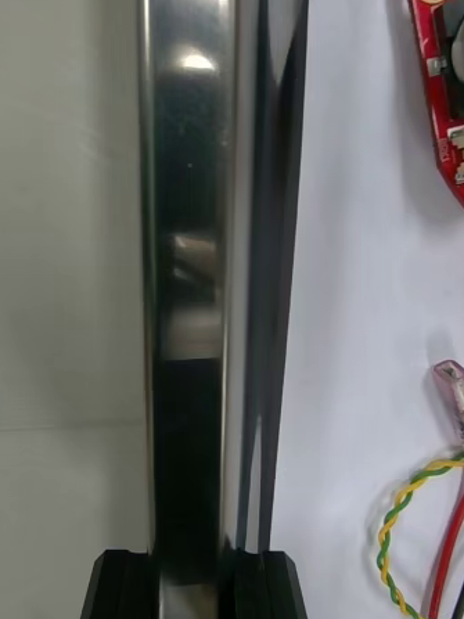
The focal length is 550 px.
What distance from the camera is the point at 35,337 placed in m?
0.105

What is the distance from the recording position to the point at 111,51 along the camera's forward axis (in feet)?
0.294

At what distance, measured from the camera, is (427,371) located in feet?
0.377

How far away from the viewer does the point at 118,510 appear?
0.394 feet

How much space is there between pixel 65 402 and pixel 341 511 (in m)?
0.066

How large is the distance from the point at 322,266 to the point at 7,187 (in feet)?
0.196

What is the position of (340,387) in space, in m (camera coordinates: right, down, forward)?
(0.022, 0.016, 0.114)

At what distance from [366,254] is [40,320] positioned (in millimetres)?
64

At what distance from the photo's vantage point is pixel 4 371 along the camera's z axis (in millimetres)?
107

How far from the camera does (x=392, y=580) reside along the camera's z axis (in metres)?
0.134

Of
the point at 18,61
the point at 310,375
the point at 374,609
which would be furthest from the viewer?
the point at 374,609

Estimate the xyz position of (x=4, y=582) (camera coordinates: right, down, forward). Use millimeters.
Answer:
(-53, 64, 125)

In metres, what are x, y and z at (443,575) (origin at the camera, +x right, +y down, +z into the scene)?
(0.051, 0.064, 0.135)

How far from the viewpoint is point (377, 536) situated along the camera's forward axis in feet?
0.422

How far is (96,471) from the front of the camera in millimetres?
115

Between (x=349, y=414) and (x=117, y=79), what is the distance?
0.261ft

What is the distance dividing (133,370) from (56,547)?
4.8cm

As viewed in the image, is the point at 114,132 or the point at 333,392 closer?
the point at 114,132

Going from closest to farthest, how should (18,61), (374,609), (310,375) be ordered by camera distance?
(18,61)
(310,375)
(374,609)

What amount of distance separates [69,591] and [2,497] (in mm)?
30

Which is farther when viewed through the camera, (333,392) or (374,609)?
(374,609)

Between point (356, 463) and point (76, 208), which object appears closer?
point (76, 208)

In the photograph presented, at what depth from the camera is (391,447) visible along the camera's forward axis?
0.395ft
